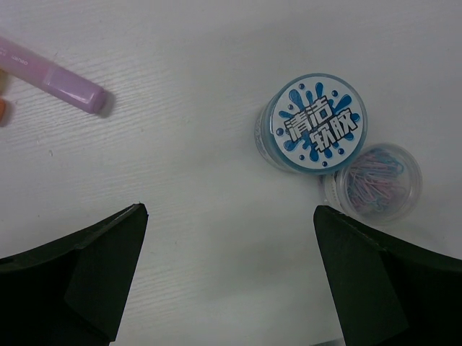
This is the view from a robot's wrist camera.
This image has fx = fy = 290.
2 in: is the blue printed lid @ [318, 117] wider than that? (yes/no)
yes

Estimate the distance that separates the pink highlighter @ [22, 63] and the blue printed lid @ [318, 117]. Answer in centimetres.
23.1 cm

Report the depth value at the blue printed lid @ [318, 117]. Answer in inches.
7.0 in

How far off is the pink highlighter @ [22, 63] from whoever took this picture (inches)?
8.8 in

